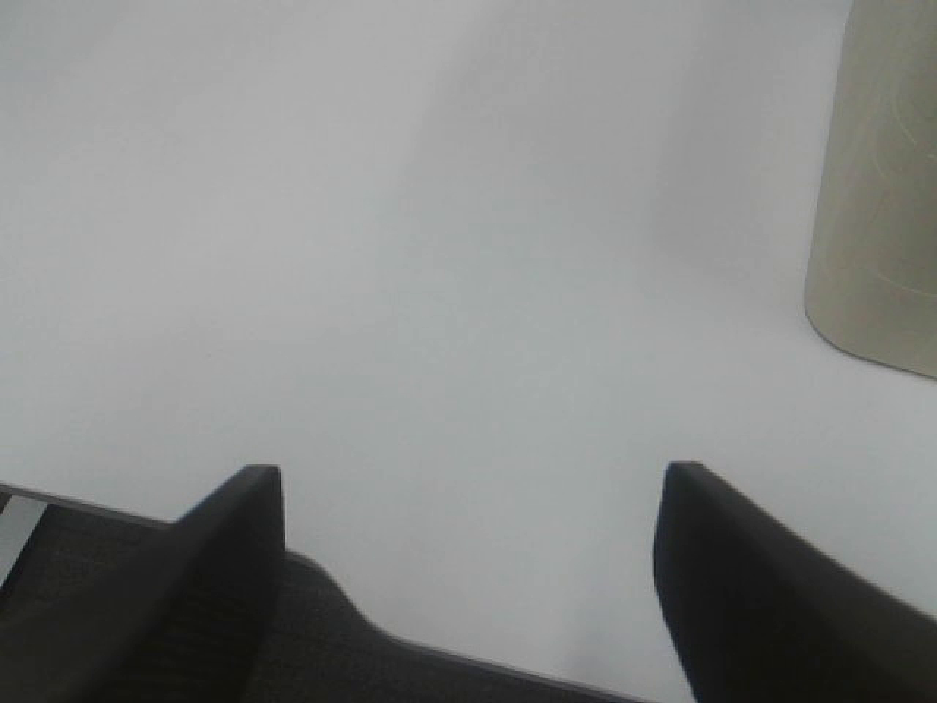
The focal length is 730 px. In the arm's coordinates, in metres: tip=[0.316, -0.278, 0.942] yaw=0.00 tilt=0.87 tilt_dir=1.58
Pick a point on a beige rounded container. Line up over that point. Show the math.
Beige rounded container: pixel (886, 192)
Where the gripper would land: (462, 647)
Error right in the picture ≈ 0.168 m
Error up in the picture ≈ 0.155 m
Picture right, in the arm's axes = (cos(yaw), sin(yaw)) = (cos(0.00), sin(0.00)) = (1.000, 0.000)
Picture up, in the arm's axes = (-sin(yaw), cos(yaw)) = (0.000, 1.000)
Move = error right · picture right + error up · picture up = 0.168 · (1.000, 0.000) + 0.155 · (0.000, 1.000) = (0.168, 0.155) m
Target = tip + move = (0.316, -0.278) + (0.168, 0.155) = (0.484, -0.123) m
Length of the move = √(0.168² + 0.155²) = 0.229 m
Lined up already (within 0.02 m)? 0.229 ≥ 0.02, so no
